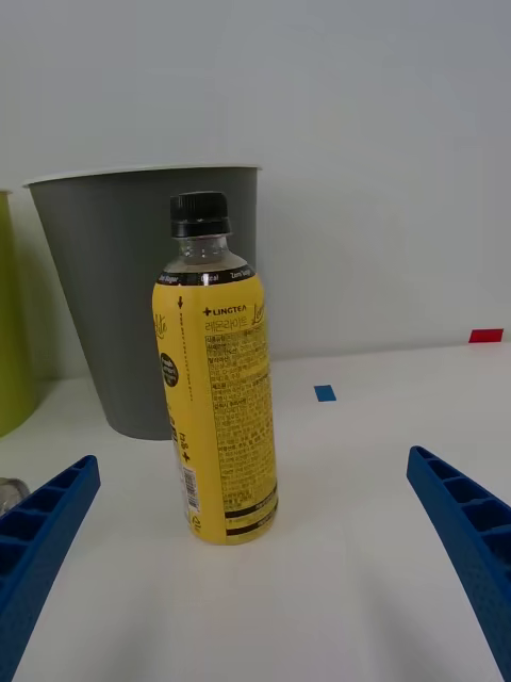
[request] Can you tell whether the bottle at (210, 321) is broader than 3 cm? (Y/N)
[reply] Y.
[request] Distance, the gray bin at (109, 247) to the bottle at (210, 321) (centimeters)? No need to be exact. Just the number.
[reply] 15
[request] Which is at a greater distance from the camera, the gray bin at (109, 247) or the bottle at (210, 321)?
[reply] gray bin
